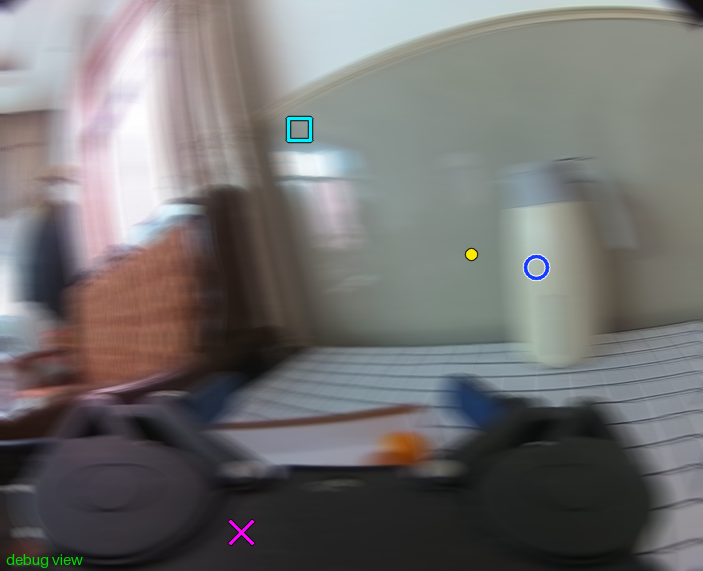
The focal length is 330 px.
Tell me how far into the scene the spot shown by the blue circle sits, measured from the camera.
0.36 metres
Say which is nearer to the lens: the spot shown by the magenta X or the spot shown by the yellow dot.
the spot shown by the magenta X
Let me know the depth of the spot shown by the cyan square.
0.64 metres
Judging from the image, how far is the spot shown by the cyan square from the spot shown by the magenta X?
0.73 metres
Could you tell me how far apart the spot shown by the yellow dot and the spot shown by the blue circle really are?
0.17 metres
